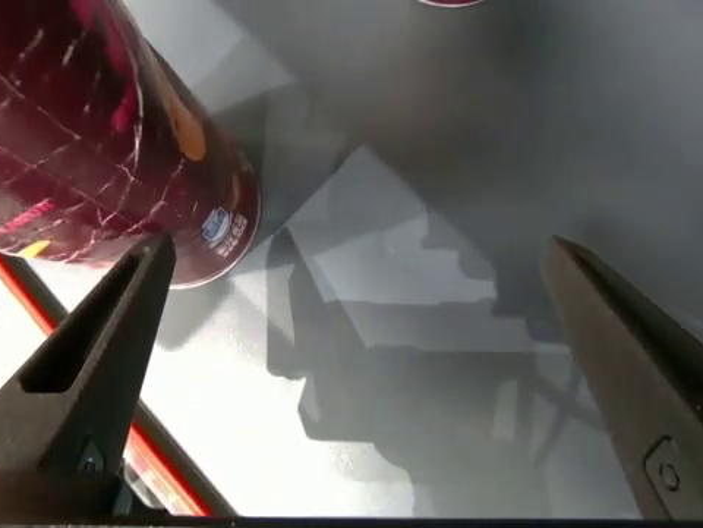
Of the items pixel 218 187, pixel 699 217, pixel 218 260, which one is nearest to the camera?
pixel 218 187

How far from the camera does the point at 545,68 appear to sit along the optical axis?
0.778ft

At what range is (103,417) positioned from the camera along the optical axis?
80mm

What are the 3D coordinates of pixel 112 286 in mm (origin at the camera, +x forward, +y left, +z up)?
(96, 50, -5)

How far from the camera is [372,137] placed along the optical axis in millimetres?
229

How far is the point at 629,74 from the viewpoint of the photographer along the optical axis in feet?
0.775

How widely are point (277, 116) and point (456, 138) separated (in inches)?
3.40

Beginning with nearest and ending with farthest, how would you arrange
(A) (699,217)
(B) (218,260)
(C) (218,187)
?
(C) (218,187) → (B) (218,260) → (A) (699,217)

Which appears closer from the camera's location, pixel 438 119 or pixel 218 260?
pixel 218 260

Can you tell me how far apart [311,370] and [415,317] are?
0.166ft

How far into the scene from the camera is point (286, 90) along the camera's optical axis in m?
0.233

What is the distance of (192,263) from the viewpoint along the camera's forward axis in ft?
0.548

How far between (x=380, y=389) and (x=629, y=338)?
0.127 meters

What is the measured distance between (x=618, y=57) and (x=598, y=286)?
0.622ft

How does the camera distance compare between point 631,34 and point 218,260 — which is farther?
point 631,34

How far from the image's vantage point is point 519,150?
0.228m

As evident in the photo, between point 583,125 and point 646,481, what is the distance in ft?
0.614

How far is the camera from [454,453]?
0.650 feet

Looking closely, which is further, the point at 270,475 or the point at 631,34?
the point at 631,34

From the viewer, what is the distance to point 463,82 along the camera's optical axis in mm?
235

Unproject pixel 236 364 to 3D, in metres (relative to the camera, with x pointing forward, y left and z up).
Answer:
(0.206, 0.051, -0.044)

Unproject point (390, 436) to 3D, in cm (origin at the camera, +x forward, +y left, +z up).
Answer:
(20.0, -1.6, -7.2)

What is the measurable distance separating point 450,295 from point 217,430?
0.116 metres
